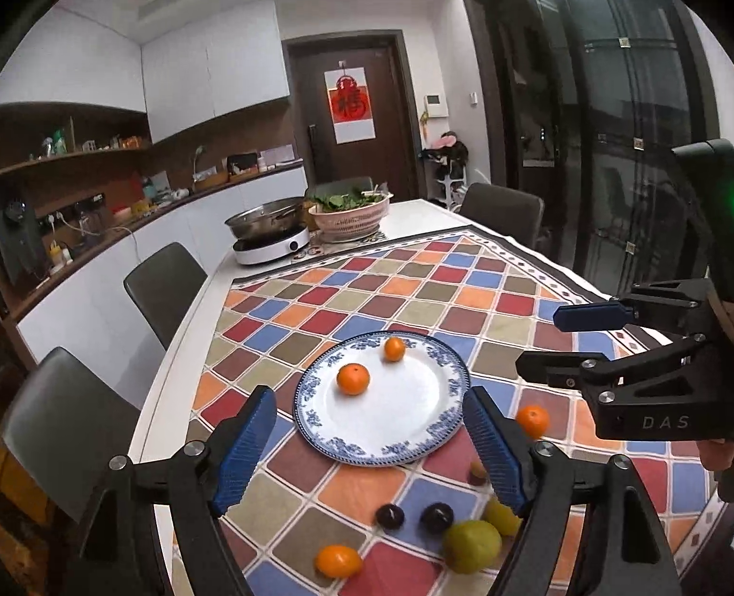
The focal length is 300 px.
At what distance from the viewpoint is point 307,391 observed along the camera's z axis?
35.9cm

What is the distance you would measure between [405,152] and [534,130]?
1150mm

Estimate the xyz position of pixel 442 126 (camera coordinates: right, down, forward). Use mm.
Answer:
(623, -1436, 2099)

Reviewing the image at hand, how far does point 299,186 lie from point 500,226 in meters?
1.459

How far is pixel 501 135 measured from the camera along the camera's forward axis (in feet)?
5.316

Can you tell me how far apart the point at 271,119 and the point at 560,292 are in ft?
7.050

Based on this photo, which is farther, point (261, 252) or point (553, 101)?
point (553, 101)

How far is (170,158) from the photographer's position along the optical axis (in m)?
1.694

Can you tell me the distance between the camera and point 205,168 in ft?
5.973

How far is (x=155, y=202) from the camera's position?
1.630 meters

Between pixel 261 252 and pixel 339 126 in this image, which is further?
pixel 339 126

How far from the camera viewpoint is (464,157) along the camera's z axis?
197.9 centimetres

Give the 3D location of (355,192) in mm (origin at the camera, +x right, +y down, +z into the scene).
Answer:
(-38, -360, 955)

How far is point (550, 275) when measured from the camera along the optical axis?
53.2cm

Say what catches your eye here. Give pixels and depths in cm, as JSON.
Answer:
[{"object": "blue-rimmed white plate", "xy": [411, 454], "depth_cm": 25.7}, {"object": "yellow-green fruit", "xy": [471, 545], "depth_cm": 14.3}, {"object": "induction cooker", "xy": [271, 250], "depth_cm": 79.5}]

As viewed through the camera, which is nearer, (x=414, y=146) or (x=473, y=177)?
(x=473, y=177)

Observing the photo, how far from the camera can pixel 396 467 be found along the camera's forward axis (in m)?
0.259

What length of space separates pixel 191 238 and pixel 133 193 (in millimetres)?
663
